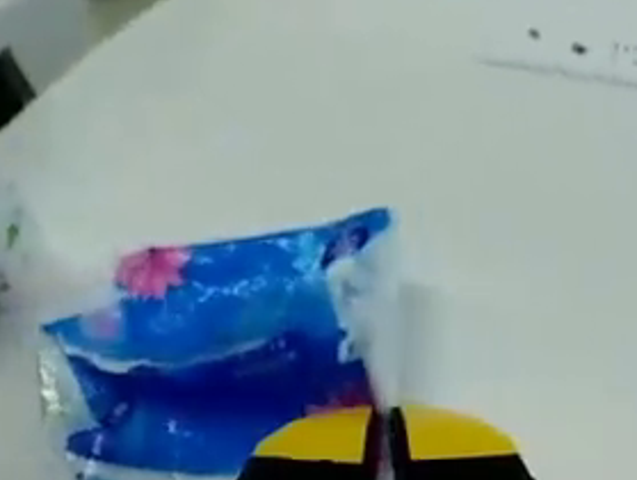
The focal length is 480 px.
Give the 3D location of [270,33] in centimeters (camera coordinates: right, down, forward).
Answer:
(-4.2, -16.6, 36.7)

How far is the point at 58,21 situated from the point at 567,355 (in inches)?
70.80

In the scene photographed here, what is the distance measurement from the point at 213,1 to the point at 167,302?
0.42 metres

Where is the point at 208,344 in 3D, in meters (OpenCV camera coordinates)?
(-0.035, 0.033, 0.150)

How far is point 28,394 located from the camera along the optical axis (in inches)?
7.86

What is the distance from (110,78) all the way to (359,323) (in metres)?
0.39

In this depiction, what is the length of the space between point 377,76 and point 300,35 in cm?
10.4

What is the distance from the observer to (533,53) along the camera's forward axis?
24.8 cm

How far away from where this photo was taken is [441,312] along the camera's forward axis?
0.552ft

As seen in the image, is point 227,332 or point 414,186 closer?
point 227,332

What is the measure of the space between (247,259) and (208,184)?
101 mm

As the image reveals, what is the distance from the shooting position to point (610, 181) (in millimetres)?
177

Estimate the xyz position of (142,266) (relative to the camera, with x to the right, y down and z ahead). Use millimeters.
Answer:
(-71, 12, 188)

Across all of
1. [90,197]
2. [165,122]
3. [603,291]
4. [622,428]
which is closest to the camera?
[622,428]

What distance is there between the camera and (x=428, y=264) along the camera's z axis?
18.3 centimetres

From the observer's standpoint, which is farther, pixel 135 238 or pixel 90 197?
pixel 90 197

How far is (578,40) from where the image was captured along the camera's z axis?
0.24 meters

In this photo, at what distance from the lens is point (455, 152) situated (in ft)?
0.71

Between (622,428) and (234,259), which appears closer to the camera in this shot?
(622,428)

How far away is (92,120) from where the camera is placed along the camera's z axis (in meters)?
0.37

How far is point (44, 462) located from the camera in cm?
17.2

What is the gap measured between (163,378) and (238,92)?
0.22 metres

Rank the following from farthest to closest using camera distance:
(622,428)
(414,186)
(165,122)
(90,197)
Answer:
(165,122), (90,197), (414,186), (622,428)
